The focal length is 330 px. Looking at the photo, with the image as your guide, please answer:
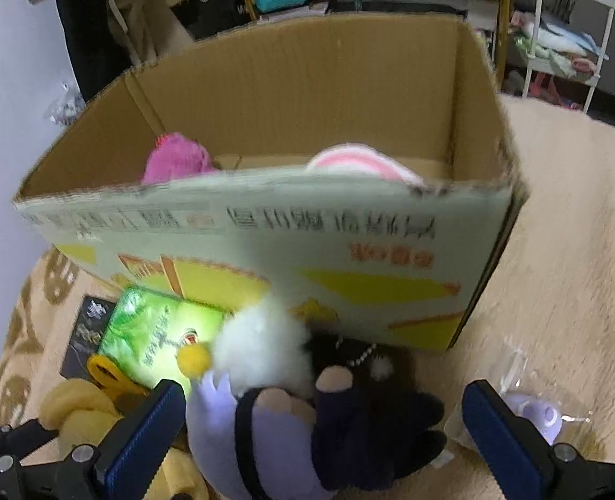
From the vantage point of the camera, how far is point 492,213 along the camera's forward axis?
67 millimetres

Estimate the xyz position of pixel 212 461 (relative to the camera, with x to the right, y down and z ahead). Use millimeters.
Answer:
(-37, 79, 103)

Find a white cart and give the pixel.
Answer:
[571, 24]

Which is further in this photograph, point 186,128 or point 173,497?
point 186,128

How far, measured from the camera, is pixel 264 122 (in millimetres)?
232

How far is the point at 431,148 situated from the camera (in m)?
0.212

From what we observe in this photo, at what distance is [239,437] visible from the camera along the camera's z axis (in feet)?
0.332

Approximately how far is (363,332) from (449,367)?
49 millimetres

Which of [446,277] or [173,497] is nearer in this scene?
[446,277]

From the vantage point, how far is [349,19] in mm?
154

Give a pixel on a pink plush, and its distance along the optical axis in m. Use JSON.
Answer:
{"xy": [176, 158], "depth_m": 0.217}

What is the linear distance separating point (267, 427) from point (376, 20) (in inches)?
8.02

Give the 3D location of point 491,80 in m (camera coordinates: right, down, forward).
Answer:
(0.060, -0.060, 0.088)

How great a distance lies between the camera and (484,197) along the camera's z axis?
64 millimetres

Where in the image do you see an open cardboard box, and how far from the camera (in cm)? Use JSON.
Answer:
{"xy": [272, 232], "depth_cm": 9.6}

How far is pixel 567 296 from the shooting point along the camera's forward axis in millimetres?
149

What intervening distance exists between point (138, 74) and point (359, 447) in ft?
0.923

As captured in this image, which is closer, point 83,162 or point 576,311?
point 576,311

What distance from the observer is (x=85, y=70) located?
0.652m

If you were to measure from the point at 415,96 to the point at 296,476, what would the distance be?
20.8 cm
